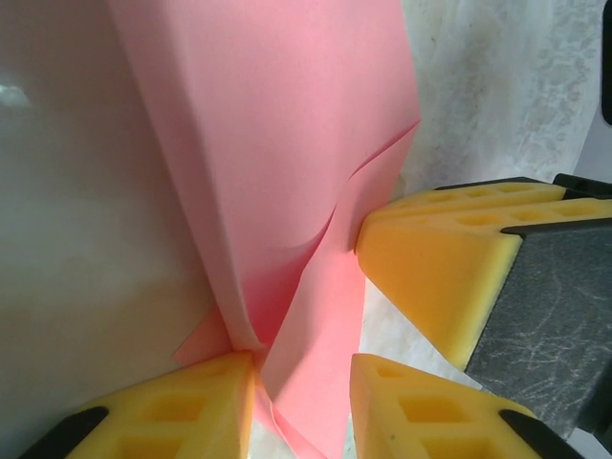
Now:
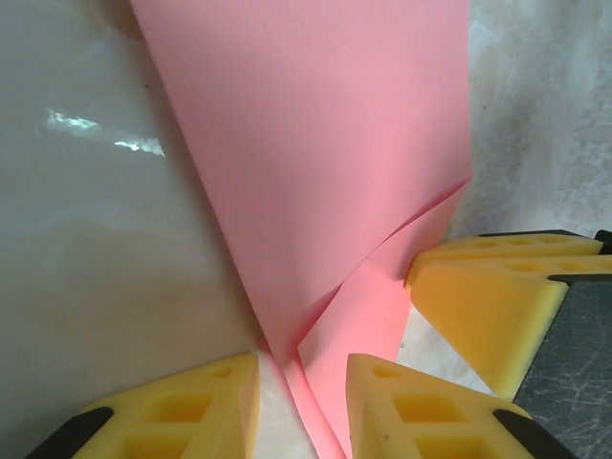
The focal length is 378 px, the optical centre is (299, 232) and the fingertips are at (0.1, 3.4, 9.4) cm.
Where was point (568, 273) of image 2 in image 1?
[523, 223]
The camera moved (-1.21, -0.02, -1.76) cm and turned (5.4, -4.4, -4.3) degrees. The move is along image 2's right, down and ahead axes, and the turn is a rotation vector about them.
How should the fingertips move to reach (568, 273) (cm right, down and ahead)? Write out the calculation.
Match in image 1: (523, 223)
Lens distortion: small
With the camera's turn undone = (523, 223) rotated by (-5.4, 4.4, 4.3) degrees = (564, 278)
Parallax in y = 278 − 273 = 5 px, too small to triangulate
Depth by eye ≈ 8.8 cm
Right of the camera = (x − centre x) × depth / focal length = (568 − 299) × 8.8 / 378 = 6.3 cm
Down from the camera = (y − centre y) × depth / focal length = (273 − 232) × 8.8 / 378 = 1.0 cm
From the fingertips = (right, down, depth) − fingertips = (6.3, 1.0, 8.8) − (0.1, 3.4, 9.4) = (6.2, -2.4, -0.6) cm
Is that point where the fingertips would close? no
